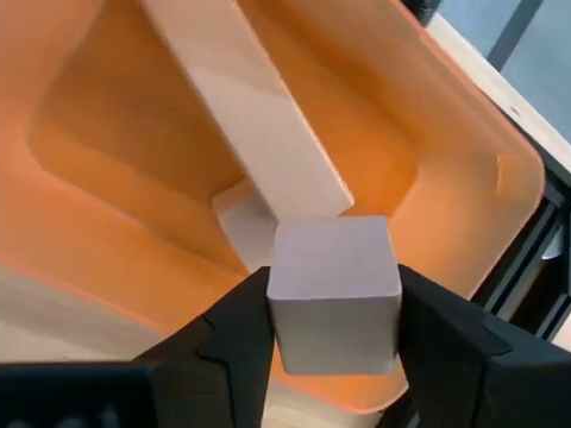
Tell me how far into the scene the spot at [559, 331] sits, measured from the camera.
approx. 27.5 cm

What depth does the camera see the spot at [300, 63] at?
approx. 17.9 cm

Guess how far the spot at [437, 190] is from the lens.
approx. 20.5 cm

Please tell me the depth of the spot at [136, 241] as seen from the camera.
approx. 17.9 cm

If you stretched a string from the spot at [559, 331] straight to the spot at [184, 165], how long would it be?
approx. 28.8 cm

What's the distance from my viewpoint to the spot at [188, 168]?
approx. 17.9 cm

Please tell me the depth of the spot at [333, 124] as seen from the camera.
approx. 19.2 cm

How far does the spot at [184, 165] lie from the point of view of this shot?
approx. 17.8 cm

